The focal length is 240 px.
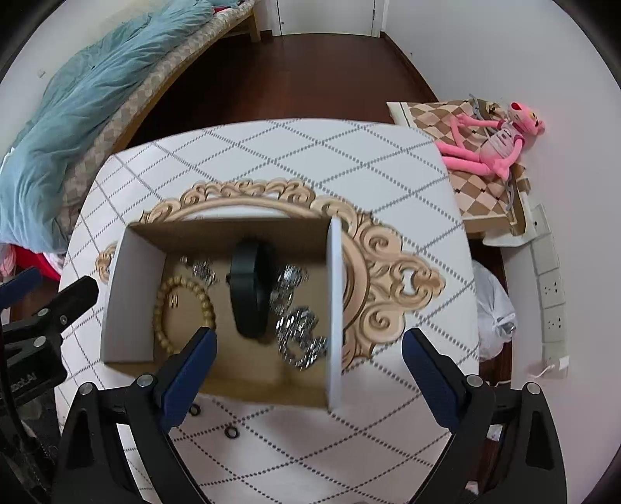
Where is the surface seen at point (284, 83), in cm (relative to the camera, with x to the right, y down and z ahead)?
(-13.2, -99.0, 103.5)

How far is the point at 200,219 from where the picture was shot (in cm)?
16.0

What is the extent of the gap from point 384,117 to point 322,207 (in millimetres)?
980

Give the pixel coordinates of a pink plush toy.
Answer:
(501, 136)

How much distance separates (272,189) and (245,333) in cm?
15.2

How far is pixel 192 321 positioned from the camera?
0.669 feet

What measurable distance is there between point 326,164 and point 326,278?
0.135 m

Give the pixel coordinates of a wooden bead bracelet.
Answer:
(165, 295)

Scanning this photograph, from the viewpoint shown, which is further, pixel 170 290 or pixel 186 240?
pixel 170 290

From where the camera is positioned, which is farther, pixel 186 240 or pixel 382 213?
pixel 382 213

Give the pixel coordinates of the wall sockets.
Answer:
(551, 287)

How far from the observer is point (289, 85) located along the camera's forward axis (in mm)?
1023

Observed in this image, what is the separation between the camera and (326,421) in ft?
0.570

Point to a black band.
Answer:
(248,299)

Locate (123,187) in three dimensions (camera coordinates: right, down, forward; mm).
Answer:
(-282, -115, 270)

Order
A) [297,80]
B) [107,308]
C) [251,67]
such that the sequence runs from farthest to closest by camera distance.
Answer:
[251,67] > [297,80] > [107,308]

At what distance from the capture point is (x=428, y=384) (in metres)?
0.081

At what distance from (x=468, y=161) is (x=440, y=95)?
2.156ft

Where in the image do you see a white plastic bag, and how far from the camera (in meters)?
(495, 310), 0.453 meters

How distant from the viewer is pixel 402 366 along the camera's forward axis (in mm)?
186

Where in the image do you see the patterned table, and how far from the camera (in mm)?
[272, 155], 265 mm

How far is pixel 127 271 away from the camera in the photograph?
0.540 ft

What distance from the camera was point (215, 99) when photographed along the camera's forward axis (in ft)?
3.332
